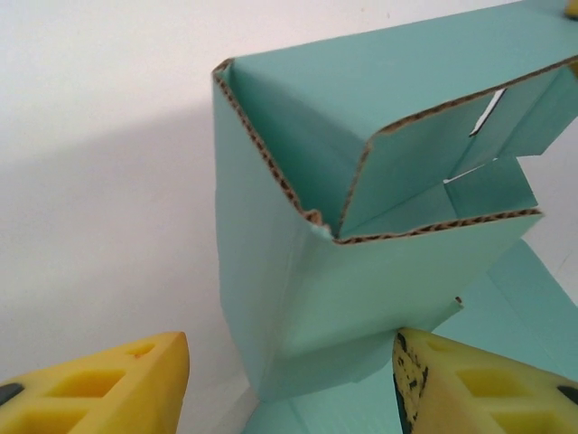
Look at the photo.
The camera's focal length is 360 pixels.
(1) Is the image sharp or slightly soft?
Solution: Slightly soft
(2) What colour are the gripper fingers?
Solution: Yellow
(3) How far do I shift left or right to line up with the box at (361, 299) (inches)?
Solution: 0.6 right
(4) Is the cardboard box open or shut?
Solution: Partly open
